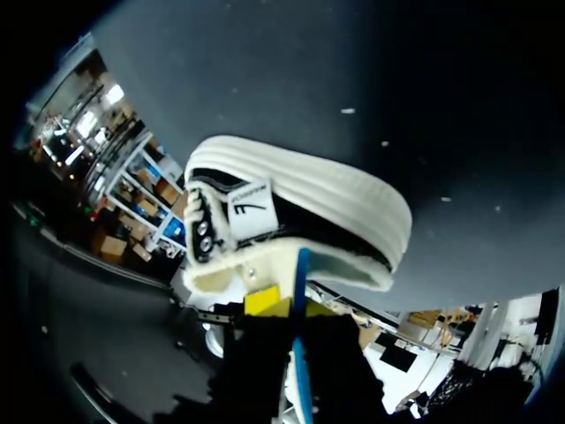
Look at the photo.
Pixel <250, 140> appears at a camera distance of 5.4 inches.
Pixel <183, 203> appears at a camera distance of 84.5 inches.
Measured from the camera, the closer of pixel <154, 306> and pixel <223, 142> is pixel <223, 142>.
